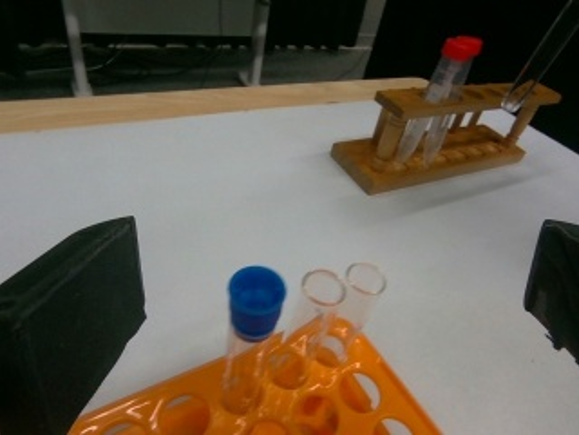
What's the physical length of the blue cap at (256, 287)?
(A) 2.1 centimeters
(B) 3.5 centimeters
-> A
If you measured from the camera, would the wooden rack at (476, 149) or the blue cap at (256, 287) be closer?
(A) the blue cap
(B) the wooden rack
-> A
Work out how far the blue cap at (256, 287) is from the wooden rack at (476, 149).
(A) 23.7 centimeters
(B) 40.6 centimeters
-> B
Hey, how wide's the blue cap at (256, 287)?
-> 1.4 centimeters.
